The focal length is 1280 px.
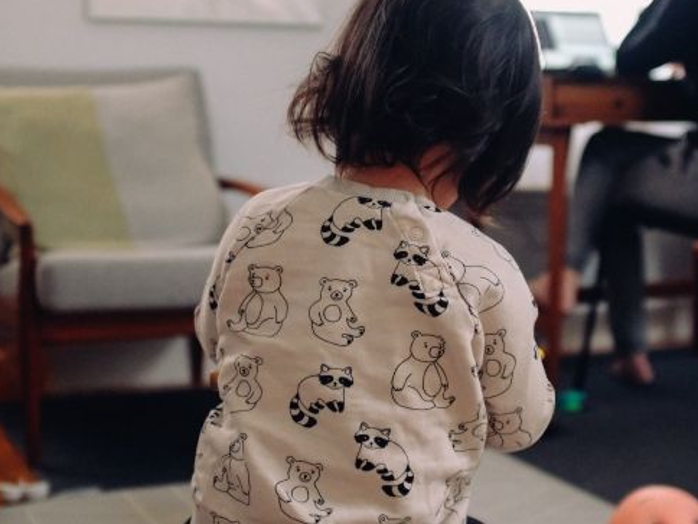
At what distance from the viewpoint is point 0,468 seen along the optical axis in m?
2.55

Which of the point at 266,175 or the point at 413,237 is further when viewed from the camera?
the point at 266,175

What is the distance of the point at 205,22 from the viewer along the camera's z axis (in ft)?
11.0

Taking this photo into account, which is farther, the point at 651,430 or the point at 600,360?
the point at 600,360

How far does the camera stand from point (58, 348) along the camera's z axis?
10.6ft

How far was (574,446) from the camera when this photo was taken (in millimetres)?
2694

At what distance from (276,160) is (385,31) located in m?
2.50

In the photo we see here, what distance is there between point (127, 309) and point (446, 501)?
5.46 ft

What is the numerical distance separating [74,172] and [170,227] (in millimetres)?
248

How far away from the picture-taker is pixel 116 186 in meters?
2.96

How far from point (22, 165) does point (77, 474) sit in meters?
0.77

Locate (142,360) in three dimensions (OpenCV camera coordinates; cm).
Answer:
(-53, 25, 333)

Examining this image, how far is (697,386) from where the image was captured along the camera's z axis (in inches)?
131

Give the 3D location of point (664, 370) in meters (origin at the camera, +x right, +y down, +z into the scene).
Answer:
(0.89, 0.30, 3.55)

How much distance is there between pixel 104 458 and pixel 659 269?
198 centimetres

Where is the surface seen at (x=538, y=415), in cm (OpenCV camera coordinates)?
(15, 12, 103)

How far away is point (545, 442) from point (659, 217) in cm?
65

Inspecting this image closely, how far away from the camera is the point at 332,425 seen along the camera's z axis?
929 millimetres

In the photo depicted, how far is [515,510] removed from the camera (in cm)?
224

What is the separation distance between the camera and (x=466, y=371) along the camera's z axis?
3.12ft

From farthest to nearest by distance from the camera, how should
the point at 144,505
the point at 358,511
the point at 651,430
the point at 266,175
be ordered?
the point at 266,175 > the point at 651,430 > the point at 144,505 > the point at 358,511

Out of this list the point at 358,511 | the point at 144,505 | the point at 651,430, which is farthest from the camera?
the point at 651,430

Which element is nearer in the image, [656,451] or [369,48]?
[369,48]
